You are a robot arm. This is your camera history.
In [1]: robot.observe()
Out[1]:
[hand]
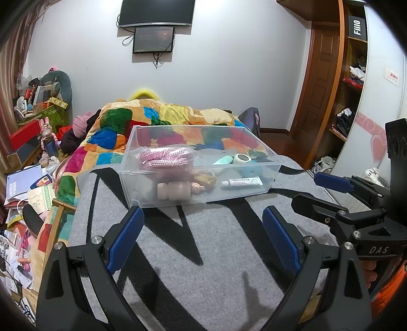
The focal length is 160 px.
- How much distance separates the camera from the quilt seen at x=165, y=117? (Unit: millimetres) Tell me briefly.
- 816 millimeters or so.
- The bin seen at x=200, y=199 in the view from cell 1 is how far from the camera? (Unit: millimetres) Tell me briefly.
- Somewhere near 240 millimeters.
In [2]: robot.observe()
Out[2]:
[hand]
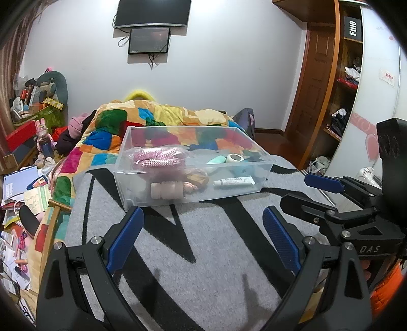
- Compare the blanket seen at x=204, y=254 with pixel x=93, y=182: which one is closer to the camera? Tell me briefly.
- Pretty sure it's the blanket seen at x=204, y=254.
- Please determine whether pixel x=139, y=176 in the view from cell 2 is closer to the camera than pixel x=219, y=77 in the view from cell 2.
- Yes
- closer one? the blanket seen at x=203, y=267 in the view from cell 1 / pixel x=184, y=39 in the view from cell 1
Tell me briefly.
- The blanket seen at x=203, y=267 in the view from cell 1 is in front.
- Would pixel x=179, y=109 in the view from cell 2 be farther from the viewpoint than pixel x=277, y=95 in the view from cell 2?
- No
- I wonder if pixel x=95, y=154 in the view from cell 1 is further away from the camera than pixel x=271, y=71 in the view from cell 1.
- No
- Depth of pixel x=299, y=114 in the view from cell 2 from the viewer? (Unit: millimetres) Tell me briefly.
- Depth: 1952 millimeters.
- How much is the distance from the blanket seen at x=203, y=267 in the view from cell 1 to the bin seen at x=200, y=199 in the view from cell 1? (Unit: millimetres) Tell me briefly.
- Just about 107 millimeters.
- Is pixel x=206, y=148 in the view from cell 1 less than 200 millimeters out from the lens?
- No
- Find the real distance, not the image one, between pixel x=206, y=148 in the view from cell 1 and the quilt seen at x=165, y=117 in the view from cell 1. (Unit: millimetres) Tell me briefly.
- About 548 millimeters.
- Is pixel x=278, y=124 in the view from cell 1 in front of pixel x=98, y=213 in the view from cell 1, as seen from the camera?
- No
